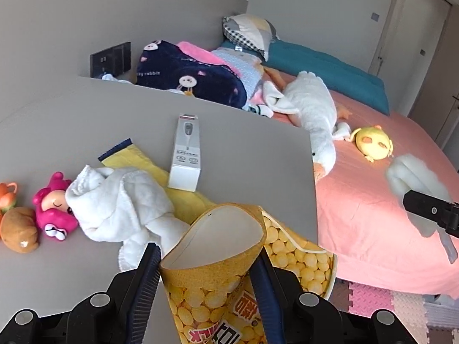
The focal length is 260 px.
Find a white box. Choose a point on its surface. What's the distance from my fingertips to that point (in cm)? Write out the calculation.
Where the fingertips would meet: at (206, 260), depth ≈ 13.1 cm
White box: at (186, 155), depth ≈ 25.3 cm
Ahead = object depth - fingertip depth = 25.3 - 13.1 = 12.2 cm
Right of the fingertips ≈ -2.0 cm
Down from the fingertips ≈ -7.1 cm
Straight-line distance = √(ahead² + right² + down²) = √(12.2² + (-2.0)² + (-7.1)²) = 14.3 cm
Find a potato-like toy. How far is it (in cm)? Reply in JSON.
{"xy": [19, 233], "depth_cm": 17.1}
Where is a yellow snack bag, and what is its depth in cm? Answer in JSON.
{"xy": [226, 303], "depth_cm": 10.2}
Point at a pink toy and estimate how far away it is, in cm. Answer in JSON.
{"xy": [55, 206], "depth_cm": 19.2}
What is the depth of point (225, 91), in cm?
61.1
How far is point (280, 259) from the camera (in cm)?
12.3
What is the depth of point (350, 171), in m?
0.901
